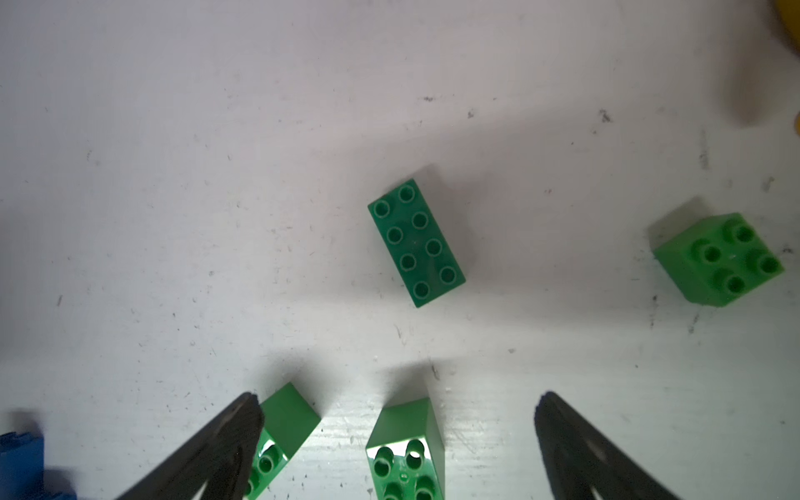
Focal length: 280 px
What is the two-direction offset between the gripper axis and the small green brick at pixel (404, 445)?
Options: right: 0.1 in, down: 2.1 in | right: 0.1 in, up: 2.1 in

right: 0.1 in, down: 2.1 in

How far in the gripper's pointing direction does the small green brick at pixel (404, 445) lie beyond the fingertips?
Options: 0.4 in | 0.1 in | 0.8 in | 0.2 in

0.8 in

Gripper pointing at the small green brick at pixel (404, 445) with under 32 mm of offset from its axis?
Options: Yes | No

No

